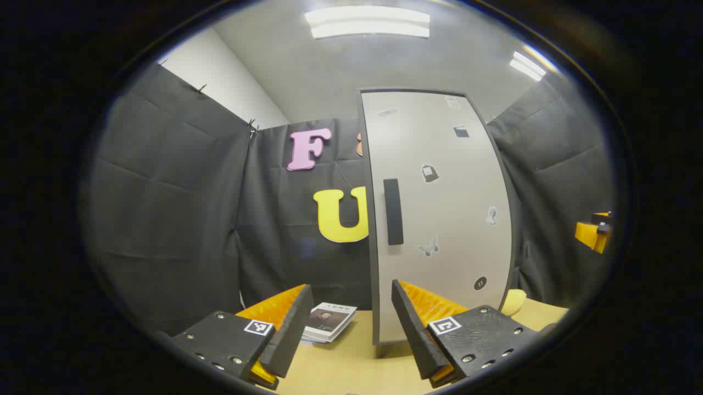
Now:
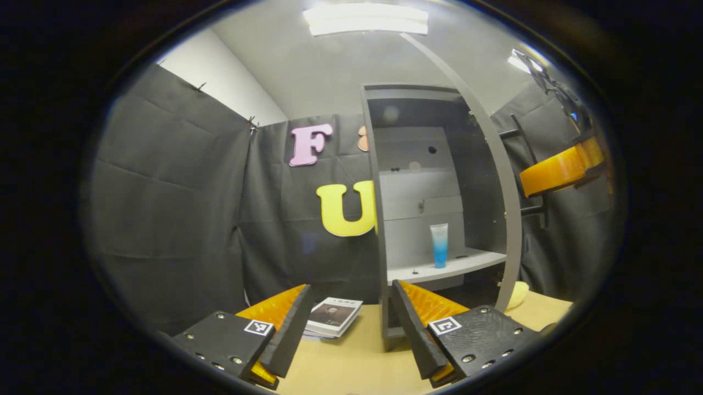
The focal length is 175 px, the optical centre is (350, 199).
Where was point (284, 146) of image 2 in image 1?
[282, 150]
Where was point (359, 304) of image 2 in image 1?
[353, 310]
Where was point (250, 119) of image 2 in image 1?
[250, 122]
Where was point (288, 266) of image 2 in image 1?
[284, 271]
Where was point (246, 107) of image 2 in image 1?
[247, 109]
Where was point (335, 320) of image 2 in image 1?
[327, 325]
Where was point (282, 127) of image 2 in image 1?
[281, 131]
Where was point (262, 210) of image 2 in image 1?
[259, 214]
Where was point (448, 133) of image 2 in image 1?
hidden
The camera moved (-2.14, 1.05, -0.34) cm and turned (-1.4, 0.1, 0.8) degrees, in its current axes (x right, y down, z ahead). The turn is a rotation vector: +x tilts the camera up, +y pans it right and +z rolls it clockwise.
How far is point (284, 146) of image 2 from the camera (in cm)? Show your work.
In image 1: (282, 150)
Lens distortion: too large to triangulate
Depth by eye ≈ 112.3 cm
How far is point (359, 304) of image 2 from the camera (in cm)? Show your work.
In image 1: (353, 310)
Lens distortion: too large to triangulate
Depth by eye ≈ 61.6 cm
